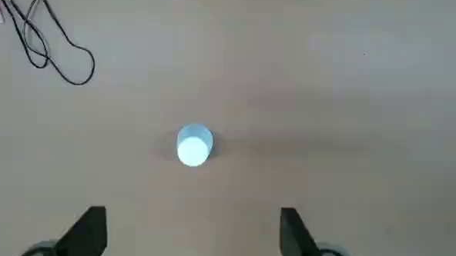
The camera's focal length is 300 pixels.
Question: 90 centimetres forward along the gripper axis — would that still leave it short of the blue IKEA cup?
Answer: no

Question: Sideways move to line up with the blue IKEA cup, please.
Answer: left: 2.8 centimetres

